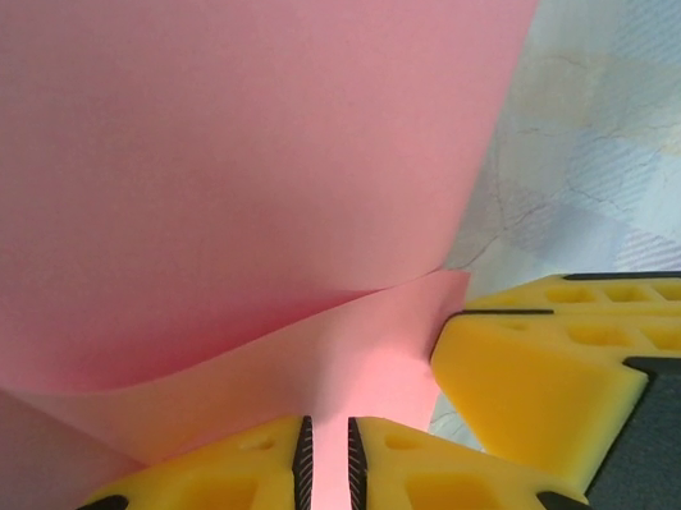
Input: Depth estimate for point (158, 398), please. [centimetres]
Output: ~6.9 cm.
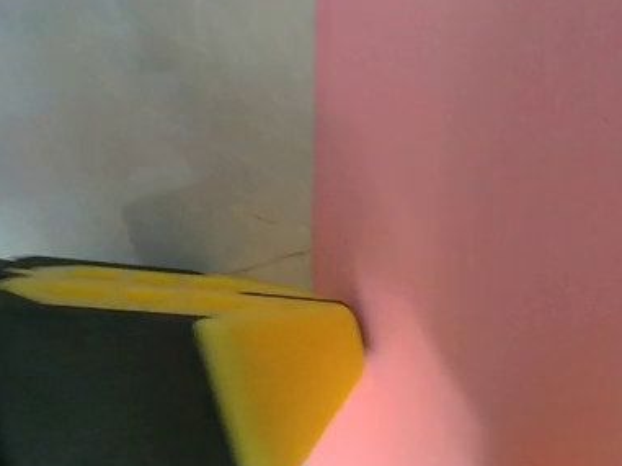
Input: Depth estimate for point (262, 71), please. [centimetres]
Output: ~12.8 cm.
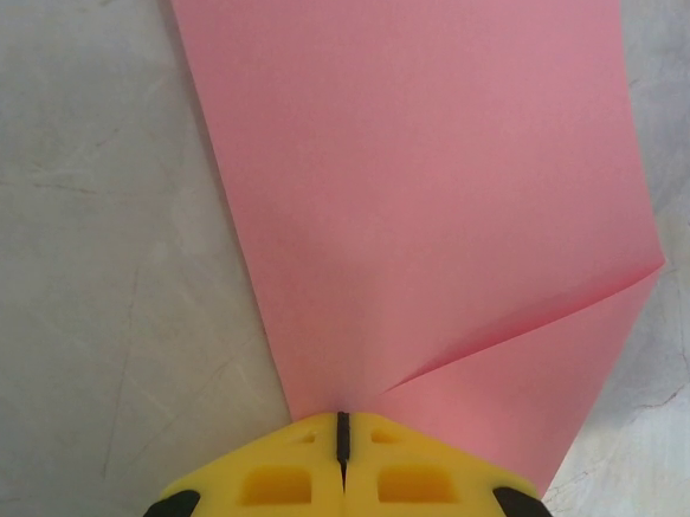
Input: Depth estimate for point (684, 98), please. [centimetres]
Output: ~12.5 cm.
